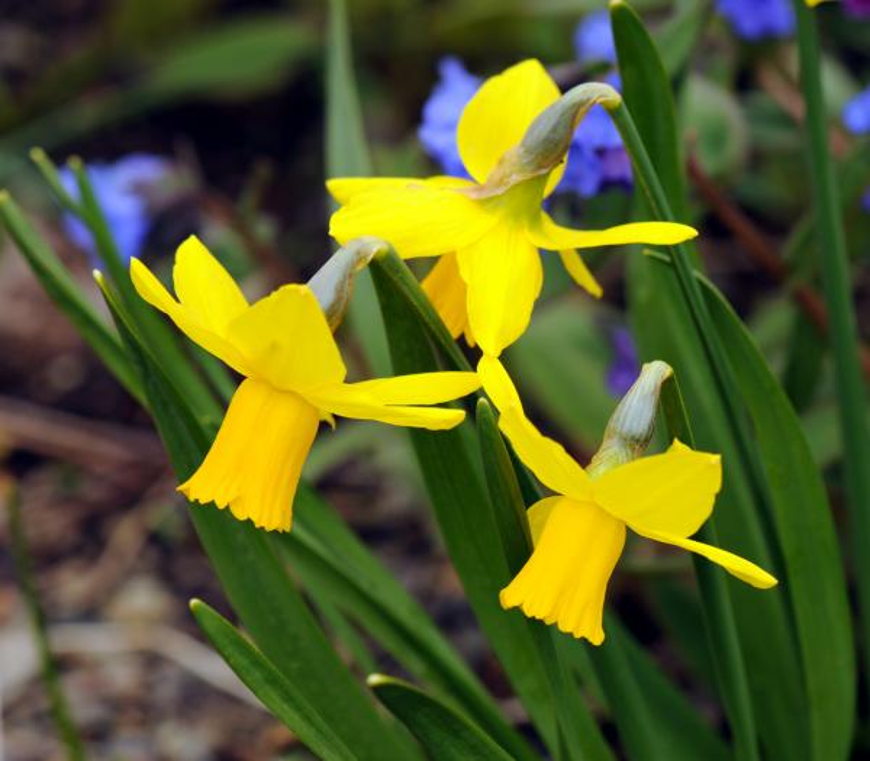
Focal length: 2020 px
the daffodil petal near (x=608, y=235) measured length (metres) = 0.028
